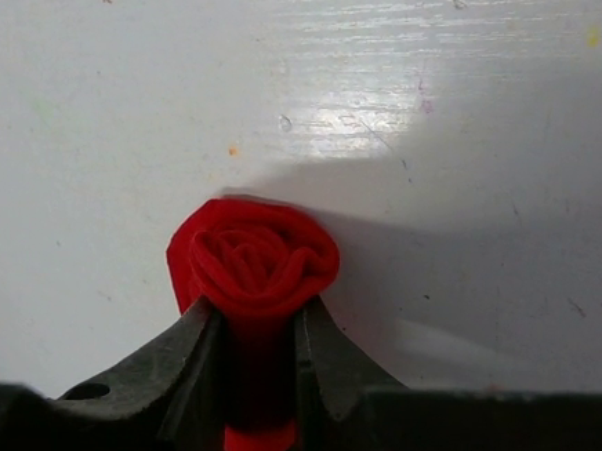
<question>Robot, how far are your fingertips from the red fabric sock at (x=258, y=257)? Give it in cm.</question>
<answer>1.3 centimeters</answer>
